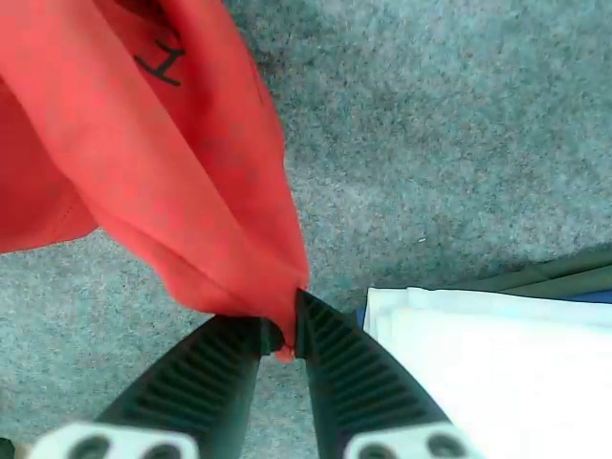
Given the spot at (145,313) and the spot at (583,332), the farther one from the lens is the spot at (145,313).
Along the camera's viewing axis, the folded white shirt seen at (497,355) is 18.7 cm out.
The camera is separated from the spot at (343,257) by 21.9 cm.
The camera depth at the spot at (537,35) is 18.8 cm.
The distance separating the spot at (193,322) and the folded white shirt seen at (497,355) is roughly 14.9 cm.
Looking at the spot at (193,322) and the spot at (293,116), the camera sits closer to the spot at (293,116).
Along the camera's viewing axis, the spot at (425,324) is 18.8 cm out.
